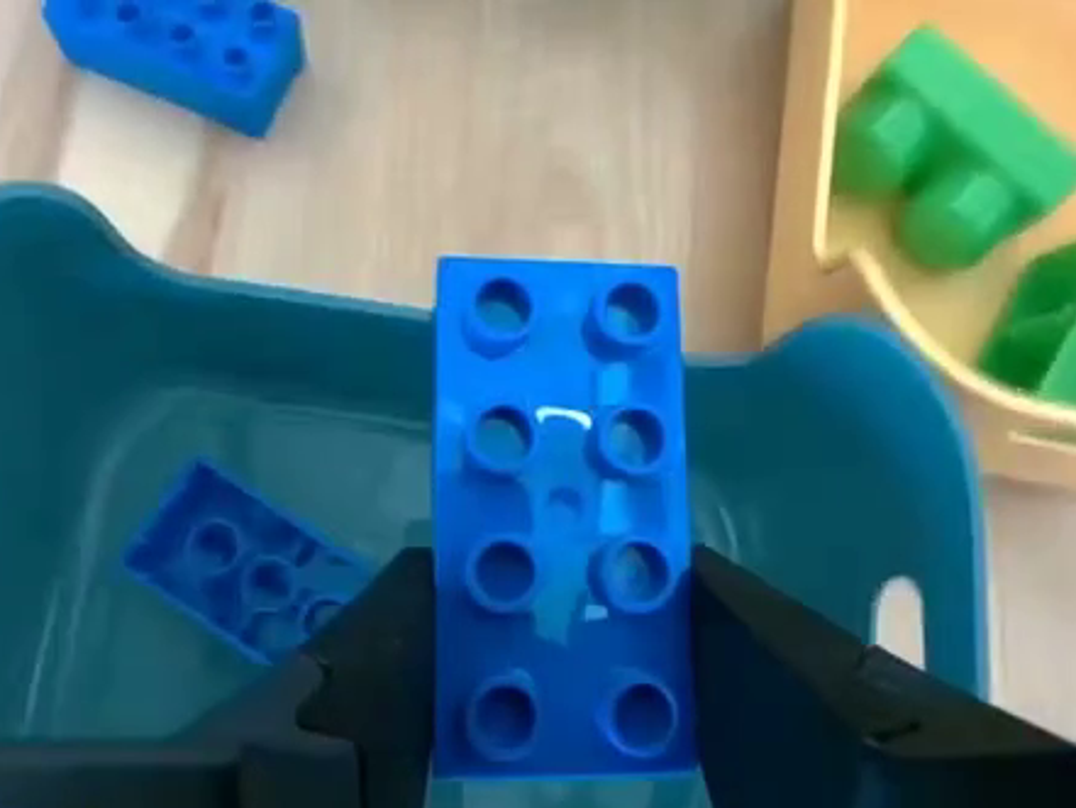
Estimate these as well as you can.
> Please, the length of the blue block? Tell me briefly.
That's around 60 mm.
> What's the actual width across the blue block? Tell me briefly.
Around 30 mm, I'd say.
